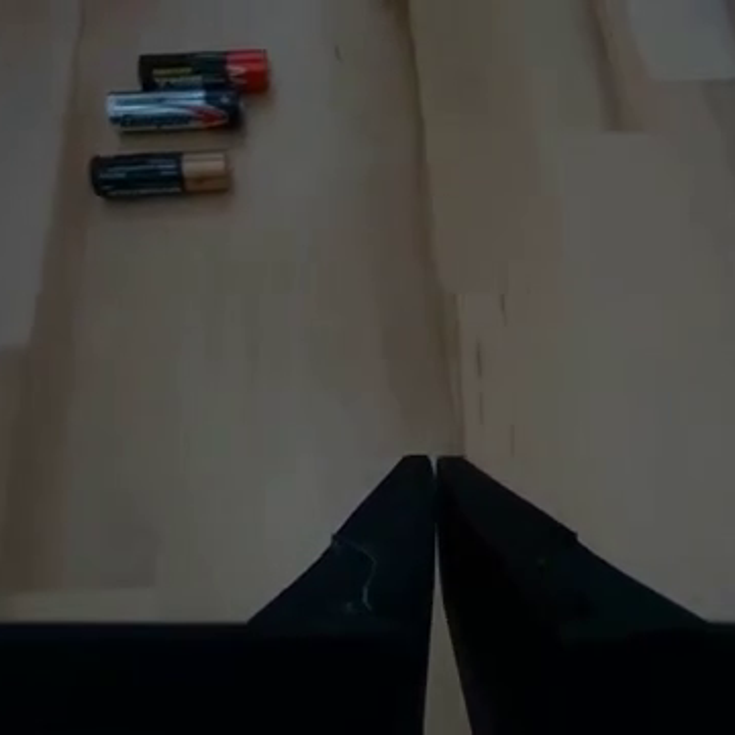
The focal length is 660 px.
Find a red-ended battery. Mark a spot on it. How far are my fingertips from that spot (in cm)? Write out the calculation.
Where the fingertips would meet: pixel (432, 483), depth ≈ 10.9 cm
Red-ended battery: pixel (201, 70), depth ≈ 24.7 cm
Forward = object depth - fingertip depth = 24.7 - 10.9 = 13.8 cm
Right of the fingertips ≈ -7.3 cm
Down from the fingertips ≈ -13.1 cm
Straight-line distance = √(forward² + right² + down²) = √(13.8² + (-7.3)² + (-13.1)²) = 20.4 cm
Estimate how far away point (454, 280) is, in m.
0.228
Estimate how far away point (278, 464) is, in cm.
20.4
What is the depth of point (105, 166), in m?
0.229
